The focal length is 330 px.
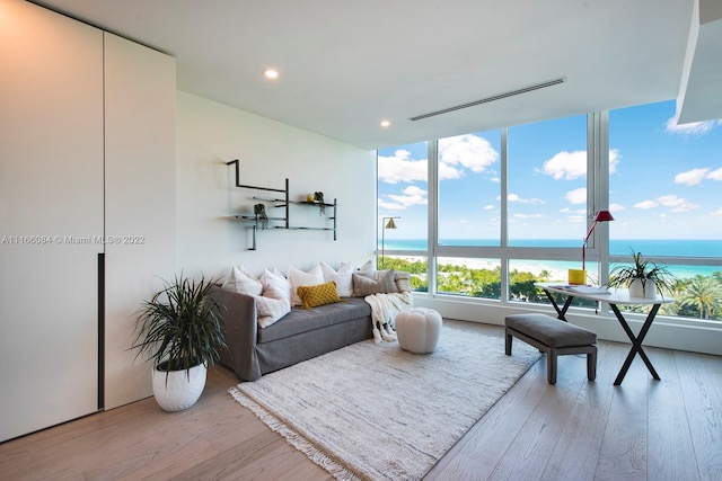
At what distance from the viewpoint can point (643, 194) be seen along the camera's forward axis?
3.91 m

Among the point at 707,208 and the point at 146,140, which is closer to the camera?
the point at 146,140

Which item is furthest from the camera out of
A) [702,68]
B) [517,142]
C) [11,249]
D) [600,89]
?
[517,142]

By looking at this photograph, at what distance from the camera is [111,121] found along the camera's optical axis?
95.5 inches

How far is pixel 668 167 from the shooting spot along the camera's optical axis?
3807 mm

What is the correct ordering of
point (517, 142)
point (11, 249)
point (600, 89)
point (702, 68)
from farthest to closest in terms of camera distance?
point (517, 142) > point (600, 89) > point (702, 68) > point (11, 249)

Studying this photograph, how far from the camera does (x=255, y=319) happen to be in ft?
9.21

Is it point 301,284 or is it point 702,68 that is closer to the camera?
point 702,68

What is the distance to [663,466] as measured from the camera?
69.8 inches

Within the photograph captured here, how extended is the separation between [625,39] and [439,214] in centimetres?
319

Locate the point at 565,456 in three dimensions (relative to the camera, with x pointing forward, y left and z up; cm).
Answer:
(186, -116, -123)

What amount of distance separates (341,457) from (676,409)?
7.98 feet

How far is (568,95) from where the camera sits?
342cm

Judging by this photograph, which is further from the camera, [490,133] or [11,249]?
[490,133]

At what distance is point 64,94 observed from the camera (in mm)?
2236

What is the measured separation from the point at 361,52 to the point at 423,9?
2.15 ft

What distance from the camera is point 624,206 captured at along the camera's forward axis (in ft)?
13.1

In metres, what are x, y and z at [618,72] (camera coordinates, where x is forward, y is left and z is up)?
(2.95, -2.32, 1.52)

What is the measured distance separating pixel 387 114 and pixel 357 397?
3.16 meters

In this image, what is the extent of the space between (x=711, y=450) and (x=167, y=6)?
171 inches

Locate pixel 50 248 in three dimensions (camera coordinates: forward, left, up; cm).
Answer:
(218, 208, -5)

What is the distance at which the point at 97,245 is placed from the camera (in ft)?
7.78

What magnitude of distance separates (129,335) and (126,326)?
73mm
